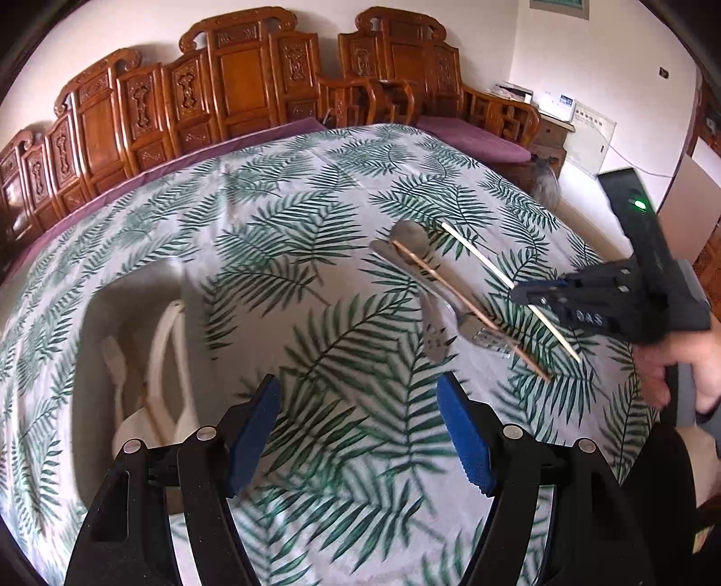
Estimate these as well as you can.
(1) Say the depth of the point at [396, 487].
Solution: 151 mm.
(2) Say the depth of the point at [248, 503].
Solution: 138 mm.
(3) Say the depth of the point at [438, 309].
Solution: 244 mm.
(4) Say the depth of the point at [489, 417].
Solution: 80 mm.
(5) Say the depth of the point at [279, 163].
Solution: 448 mm.
